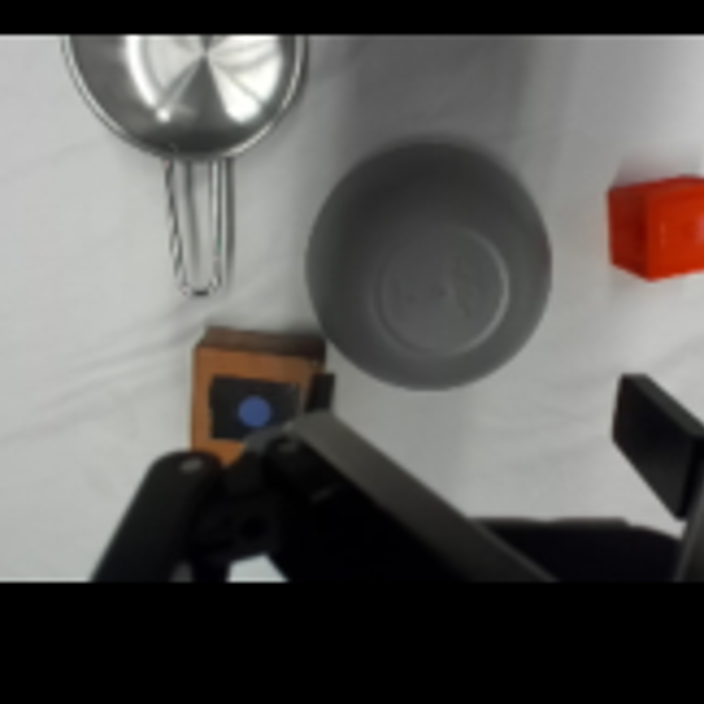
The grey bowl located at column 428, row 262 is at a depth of 12.7 inches.
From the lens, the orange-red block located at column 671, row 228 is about 12.9 inches away.
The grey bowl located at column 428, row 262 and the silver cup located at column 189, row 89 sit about 7.7 inches from each other.
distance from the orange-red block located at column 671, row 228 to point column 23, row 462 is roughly 20.0 inches
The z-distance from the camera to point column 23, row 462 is 17.1 inches.
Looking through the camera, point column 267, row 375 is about 14.7 inches away.
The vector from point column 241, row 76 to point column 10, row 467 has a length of 13.8 inches.
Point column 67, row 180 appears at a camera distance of 14.3 inches.
